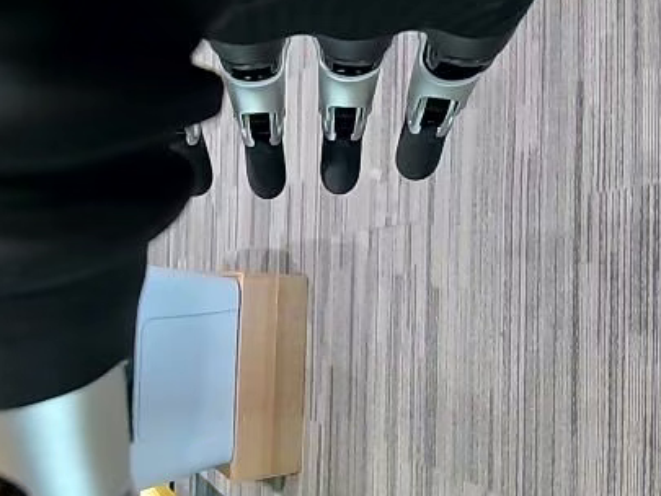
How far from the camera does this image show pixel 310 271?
1.065 meters

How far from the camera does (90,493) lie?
75mm

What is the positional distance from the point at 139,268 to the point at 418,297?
0.789m

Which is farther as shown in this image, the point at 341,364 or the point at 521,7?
the point at 341,364

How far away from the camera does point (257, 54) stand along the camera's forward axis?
0.404 feet

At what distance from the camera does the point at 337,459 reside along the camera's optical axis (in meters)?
0.990

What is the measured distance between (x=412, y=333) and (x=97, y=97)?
821 millimetres

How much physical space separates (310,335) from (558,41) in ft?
2.226

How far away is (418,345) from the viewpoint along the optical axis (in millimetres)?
829

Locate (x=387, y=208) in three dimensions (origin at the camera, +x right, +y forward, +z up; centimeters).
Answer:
(9.8, 89.1, 6.9)

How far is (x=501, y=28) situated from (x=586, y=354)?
0.631 meters

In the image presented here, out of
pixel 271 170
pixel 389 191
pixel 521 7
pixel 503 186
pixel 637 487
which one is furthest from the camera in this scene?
pixel 389 191

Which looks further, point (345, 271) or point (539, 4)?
point (345, 271)

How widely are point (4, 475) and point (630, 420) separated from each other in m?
0.674

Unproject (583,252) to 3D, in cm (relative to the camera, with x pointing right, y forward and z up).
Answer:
(31.1, 64.1, -0.6)

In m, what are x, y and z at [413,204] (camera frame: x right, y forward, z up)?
(0.136, 0.847, 0.070)

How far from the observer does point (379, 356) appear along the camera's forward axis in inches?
35.36

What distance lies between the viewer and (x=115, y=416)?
0.240 feet

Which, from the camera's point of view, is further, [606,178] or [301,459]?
[301,459]

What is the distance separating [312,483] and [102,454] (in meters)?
1.081

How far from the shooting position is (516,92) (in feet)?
2.337

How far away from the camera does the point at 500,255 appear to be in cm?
72.4

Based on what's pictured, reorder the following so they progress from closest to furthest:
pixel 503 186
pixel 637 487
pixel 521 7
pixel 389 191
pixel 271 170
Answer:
pixel 521 7, pixel 271 170, pixel 637 487, pixel 503 186, pixel 389 191
